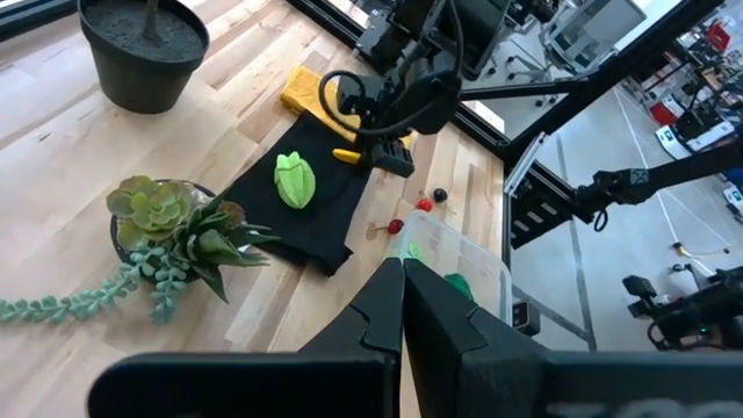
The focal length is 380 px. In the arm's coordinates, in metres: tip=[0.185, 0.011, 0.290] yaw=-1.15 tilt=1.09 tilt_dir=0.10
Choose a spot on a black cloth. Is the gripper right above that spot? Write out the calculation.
Black cloth: at (310, 228)
Where the gripper would land: below the picture
Offset right in the picture ≈ 0.071 m
Offset up in the picture ≈ 0.221 m
Picture right, in the arm's axes = (cos(yaw), sin(yaw)) = (cos(-1.15), sin(-1.15)) = (0.408, -0.913)
Picture up, in the arm's axes = (-sin(yaw), cos(yaw)) = (0.913, 0.408)
Move = offset right × picture right + offset up × picture up = 0.071 × (0.408, -0.913) + 0.221 × (0.913, 0.408) = (0.231, 0.025) m
New position = tip + move = (0.185, 0.011) + (0.231, 0.025) = (0.416, 0.036) m
Length of the move = √(0.231² + 0.025²) = 0.232 m
Lined up (within 0.02 m)? 0.232 ≥ 0.02, so no
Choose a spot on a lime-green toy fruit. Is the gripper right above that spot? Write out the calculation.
Lime-green toy fruit: at (293, 173)
Where the gripper would land: below the picture
Offset right in the picture ≈ 0.030 m
Offset up in the picture ≈ 0.275 m
Picture right, in the arm's axes = (cos(yaw), sin(yaw)) = (cos(-1.15), sin(-1.15)) = (0.408, -0.913)
Picture up, in the arm's axes = (-sin(yaw), cos(yaw)) = (0.913, 0.408)
Move = offset right × picture right + offset up × picture up = 0.030 × (0.408, -0.913) + 0.275 × (0.913, 0.408) = (0.263, 0.085) m
New position = tip + move = (0.185, 0.011) + (0.263, 0.085) = (0.448, 0.096) m
Length of the move = √(0.263² + 0.085²) = 0.276 m
Lined up (within 0.02 m)? 0.276 ≥ 0.02, so no
